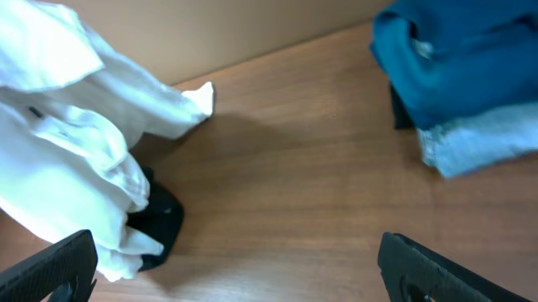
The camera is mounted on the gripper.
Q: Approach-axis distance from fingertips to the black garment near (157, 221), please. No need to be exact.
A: 33 centimeters in the pointing direction.
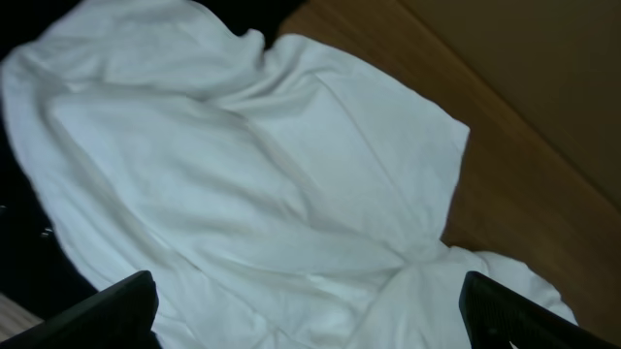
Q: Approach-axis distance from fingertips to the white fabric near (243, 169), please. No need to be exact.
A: 17 centimeters in the pointing direction.
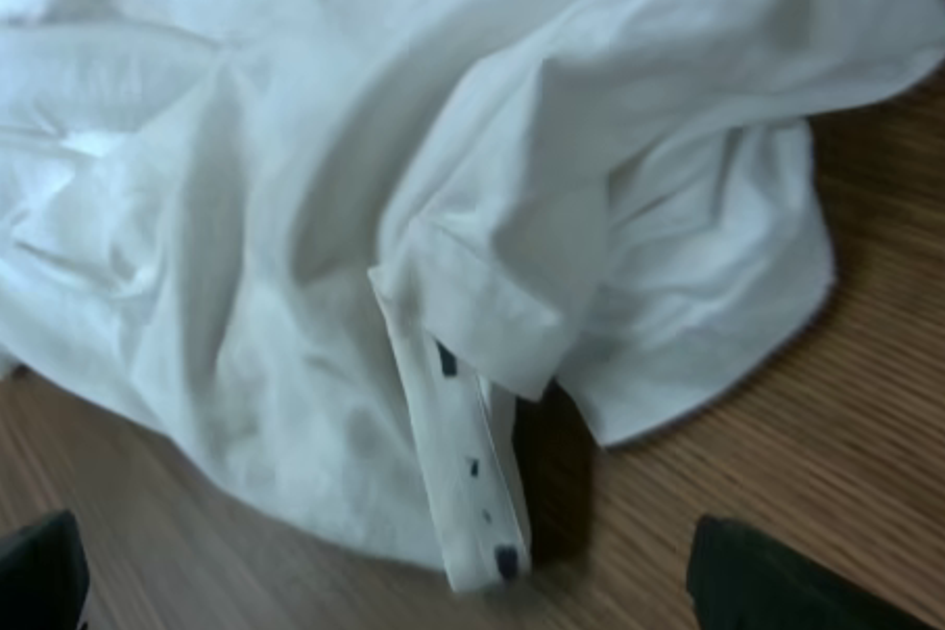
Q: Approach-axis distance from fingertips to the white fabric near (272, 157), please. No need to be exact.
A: 13 centimeters in the pointing direction.
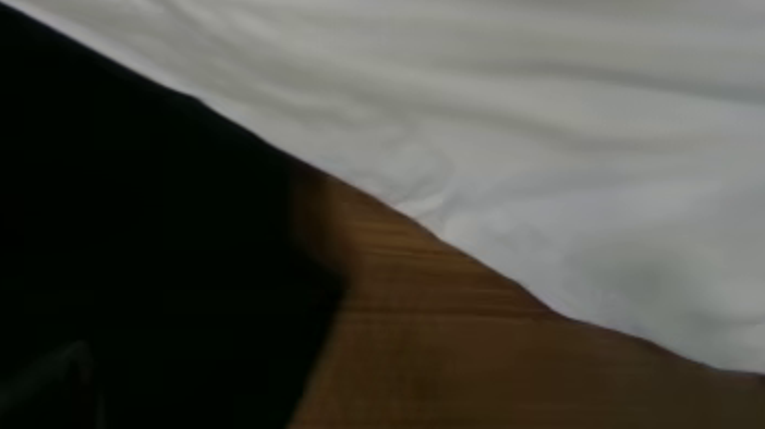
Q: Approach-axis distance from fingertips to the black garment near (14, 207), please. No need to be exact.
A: 12 centimeters in the pointing direction.
